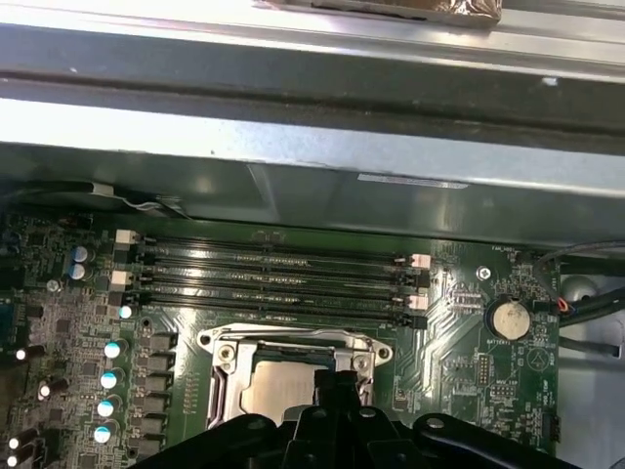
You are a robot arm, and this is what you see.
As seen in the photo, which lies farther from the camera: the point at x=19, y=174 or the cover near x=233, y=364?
The cover near x=233, y=364.

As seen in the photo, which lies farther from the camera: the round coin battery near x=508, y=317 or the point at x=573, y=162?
The round coin battery near x=508, y=317.

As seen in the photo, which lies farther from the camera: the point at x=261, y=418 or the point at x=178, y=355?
The point at x=178, y=355.

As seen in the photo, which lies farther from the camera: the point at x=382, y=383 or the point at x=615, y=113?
The point at x=382, y=383.

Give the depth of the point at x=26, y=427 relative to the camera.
0.195 m.

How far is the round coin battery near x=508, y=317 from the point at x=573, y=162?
0.163 m.

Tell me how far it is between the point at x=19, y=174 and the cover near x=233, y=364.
0.126 m.

